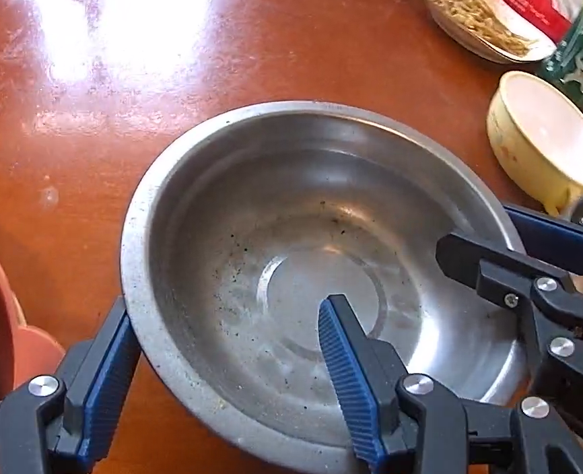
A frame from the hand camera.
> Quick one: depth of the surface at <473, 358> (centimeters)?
approximately 14 cm
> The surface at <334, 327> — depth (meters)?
approximately 0.11 m
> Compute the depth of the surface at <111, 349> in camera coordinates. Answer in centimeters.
approximately 9 cm
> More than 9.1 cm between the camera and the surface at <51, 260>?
yes
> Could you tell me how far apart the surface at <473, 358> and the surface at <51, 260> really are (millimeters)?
approximately 188 mm
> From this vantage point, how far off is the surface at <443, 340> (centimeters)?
approximately 15 cm
